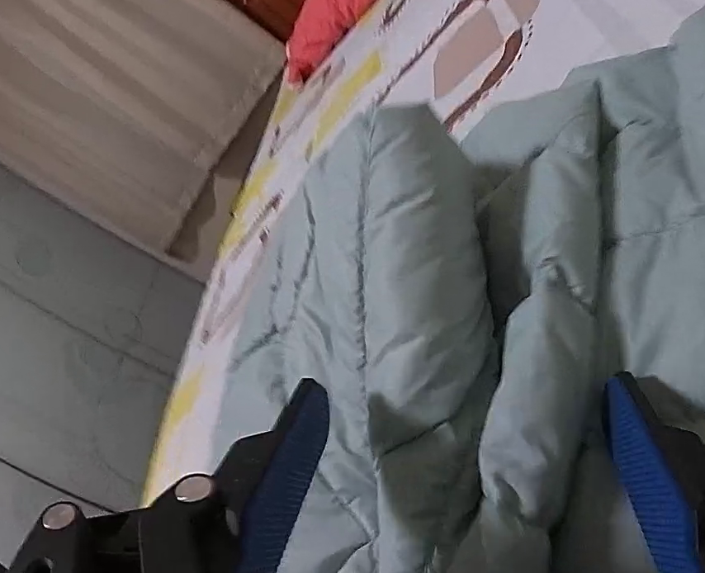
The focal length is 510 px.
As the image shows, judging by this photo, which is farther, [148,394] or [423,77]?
[148,394]

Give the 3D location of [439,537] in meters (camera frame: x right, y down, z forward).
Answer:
(0.018, 0.059, 0.108)

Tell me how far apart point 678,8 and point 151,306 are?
2521 millimetres

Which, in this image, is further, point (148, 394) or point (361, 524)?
point (148, 394)

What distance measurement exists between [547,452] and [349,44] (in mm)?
1128

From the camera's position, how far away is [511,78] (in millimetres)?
329

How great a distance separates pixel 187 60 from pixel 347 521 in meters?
2.00

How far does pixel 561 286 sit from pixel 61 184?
8.813 feet

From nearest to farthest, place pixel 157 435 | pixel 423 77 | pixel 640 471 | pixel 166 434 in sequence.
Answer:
pixel 640 471, pixel 423 77, pixel 166 434, pixel 157 435

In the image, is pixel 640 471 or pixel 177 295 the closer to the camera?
pixel 640 471

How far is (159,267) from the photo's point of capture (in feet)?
8.39

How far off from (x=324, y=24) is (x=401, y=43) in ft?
2.42

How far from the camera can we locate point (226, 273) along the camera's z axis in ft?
2.98

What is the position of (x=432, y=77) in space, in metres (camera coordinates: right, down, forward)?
(0.072, -0.205, 0.469)

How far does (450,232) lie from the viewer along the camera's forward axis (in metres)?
0.13

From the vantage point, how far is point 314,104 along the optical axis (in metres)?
0.99

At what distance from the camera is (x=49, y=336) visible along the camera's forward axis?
199.6 centimetres

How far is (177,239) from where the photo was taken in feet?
8.32

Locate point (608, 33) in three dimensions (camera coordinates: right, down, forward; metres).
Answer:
(0.145, -0.152, 0.248)

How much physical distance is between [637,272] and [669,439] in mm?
56

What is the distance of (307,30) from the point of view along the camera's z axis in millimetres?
1313

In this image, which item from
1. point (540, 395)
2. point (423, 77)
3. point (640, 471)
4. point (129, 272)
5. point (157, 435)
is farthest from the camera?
point (129, 272)

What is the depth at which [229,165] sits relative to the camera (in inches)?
86.64
